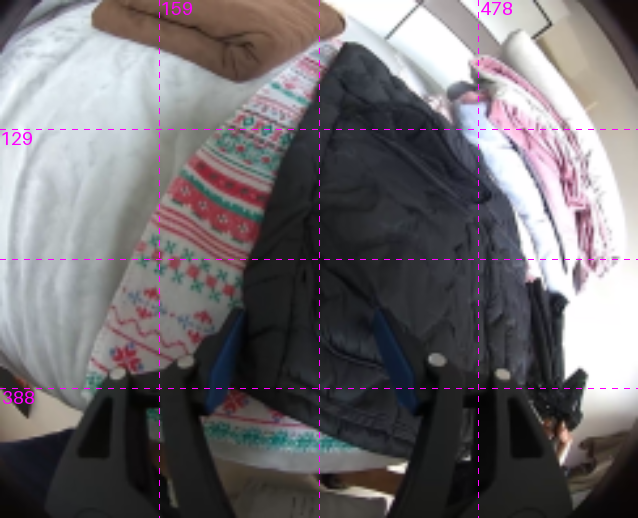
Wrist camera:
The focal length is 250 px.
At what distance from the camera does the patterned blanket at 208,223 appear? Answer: 13.1 centimetres
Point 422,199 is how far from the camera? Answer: 21.7 centimetres
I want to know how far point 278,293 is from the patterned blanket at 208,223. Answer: 5.9 centimetres
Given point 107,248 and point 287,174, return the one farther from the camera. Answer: point 287,174
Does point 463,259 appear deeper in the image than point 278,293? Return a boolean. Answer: true
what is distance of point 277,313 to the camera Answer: 11.0 centimetres
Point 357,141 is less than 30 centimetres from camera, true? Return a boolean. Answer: true
